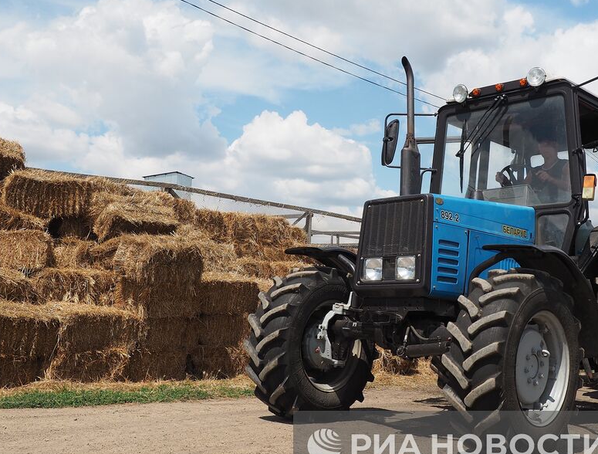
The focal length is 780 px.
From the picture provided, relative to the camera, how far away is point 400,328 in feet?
21.8

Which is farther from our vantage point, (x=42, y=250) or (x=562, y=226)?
(x=42, y=250)

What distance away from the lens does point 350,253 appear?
24.8ft

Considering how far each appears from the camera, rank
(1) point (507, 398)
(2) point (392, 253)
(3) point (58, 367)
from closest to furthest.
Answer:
(1) point (507, 398)
(2) point (392, 253)
(3) point (58, 367)

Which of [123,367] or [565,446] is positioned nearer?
[565,446]

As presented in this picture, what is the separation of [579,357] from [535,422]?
73cm

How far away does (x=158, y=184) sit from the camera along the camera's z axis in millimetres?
14033

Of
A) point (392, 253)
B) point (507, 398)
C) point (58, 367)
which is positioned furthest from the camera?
point (58, 367)

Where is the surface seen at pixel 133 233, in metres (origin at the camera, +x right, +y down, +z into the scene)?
(-2.43, 0.09, 11.60)

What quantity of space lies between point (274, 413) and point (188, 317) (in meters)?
4.04

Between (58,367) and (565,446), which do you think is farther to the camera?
(58,367)

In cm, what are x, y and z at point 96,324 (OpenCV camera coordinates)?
(-260, 125, 1021)

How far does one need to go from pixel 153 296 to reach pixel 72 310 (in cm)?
116

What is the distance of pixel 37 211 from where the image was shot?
39.4ft

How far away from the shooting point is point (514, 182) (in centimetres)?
740

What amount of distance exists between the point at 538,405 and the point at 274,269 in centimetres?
777

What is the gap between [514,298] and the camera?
5620 mm

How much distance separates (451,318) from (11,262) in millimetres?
6836

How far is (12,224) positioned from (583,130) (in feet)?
26.8

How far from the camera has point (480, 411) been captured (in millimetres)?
5422

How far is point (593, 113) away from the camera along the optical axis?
7.59 m

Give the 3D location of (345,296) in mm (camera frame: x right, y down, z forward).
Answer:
(438, 654, 7353)

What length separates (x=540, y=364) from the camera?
611 cm
